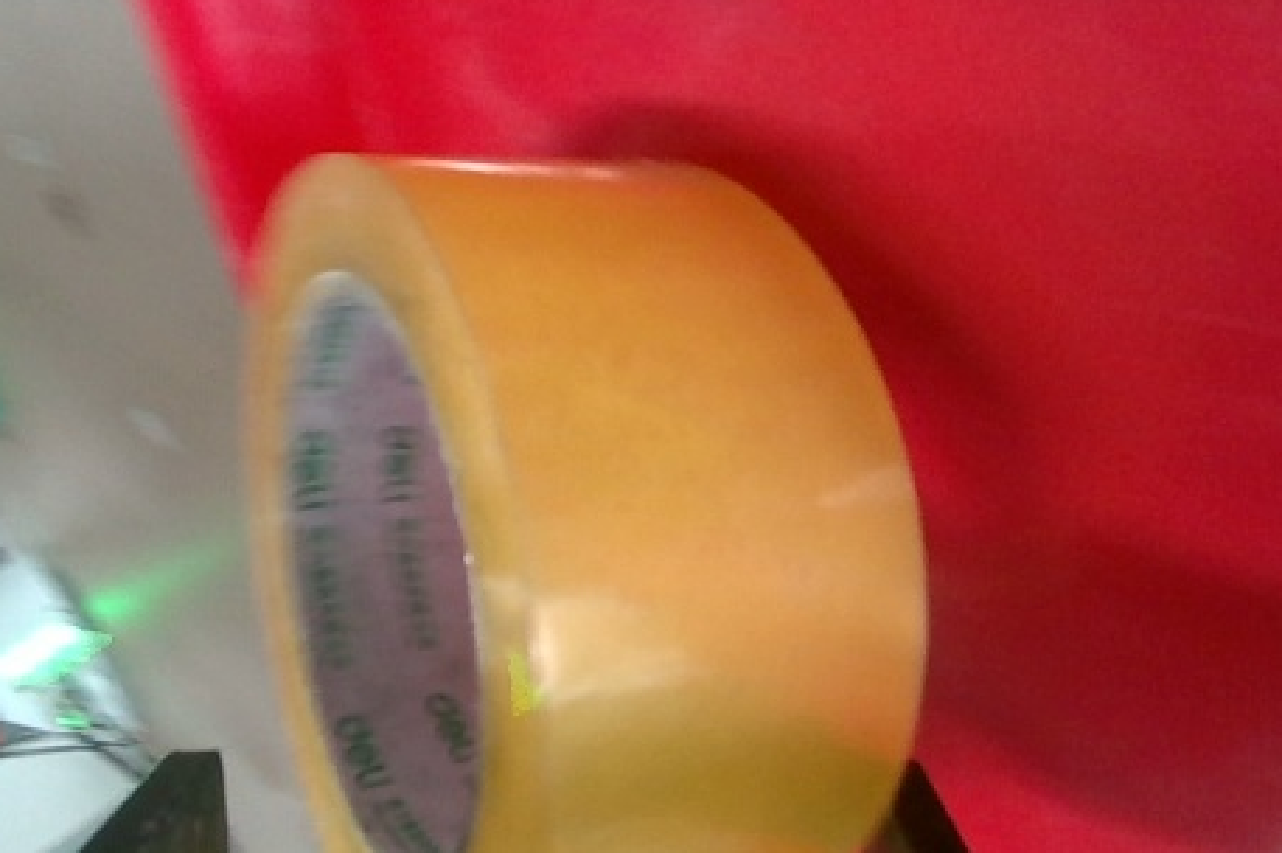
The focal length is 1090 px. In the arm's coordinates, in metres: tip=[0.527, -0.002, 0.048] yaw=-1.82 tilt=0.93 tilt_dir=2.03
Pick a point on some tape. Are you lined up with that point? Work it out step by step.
Tape: at (649, 554)
Going straight down, the gripper lands at: (555, 784)
Offset right in the picture: about 0.023 m
Offset up in the picture: about 0.070 m
Picture right, in the arm's axes = (cos(yaw), sin(yaw)) = (cos(-1.82), sin(-1.82)) = (-0.247, -0.969)
Picture up, in the arm's axes = (-sin(yaw), cos(yaw)) = (0.969, -0.247)
Move = offset right * picture right + offset up * picture up = 0.023 * (-0.247, -0.969) + 0.070 * (0.969, -0.247) = (0.062, -0.040) m
New position = tip + move = (0.527, -0.002) + (0.062, -0.040) = (0.589, -0.042) m
Length of the move = sqrt(0.062^2 + (-0.040)^2) = 0.074 m
Lined up (within 0.02 m)? 0.074 >= 0.02, so no
